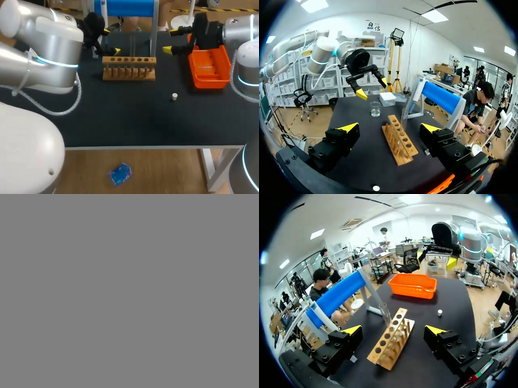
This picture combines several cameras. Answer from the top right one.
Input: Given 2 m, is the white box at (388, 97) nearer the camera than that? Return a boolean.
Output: True
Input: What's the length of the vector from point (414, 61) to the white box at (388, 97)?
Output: 2.44 m.
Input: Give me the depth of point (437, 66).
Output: 2.79 m.
